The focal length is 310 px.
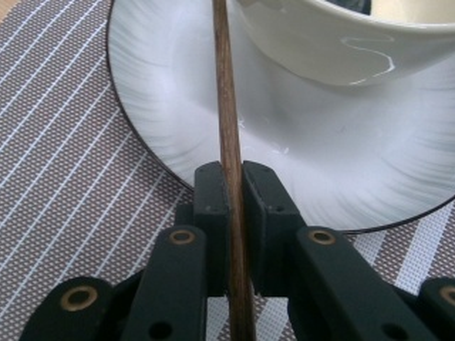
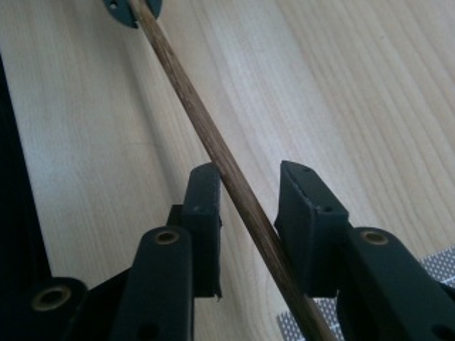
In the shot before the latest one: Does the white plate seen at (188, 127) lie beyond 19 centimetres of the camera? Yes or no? no
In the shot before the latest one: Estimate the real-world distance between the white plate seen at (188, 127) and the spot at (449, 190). 10.8 centimetres
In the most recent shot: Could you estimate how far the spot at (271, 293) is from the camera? 14.1 centimetres
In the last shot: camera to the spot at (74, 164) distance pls 15.0 centimetres
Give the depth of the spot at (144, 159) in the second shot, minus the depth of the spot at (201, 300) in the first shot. 9.8 centimetres
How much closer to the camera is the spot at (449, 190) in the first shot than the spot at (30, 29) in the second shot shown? 4.3 centimetres
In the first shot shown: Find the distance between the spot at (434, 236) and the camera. 14.7 centimetres
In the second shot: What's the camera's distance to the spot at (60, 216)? 14.4 centimetres
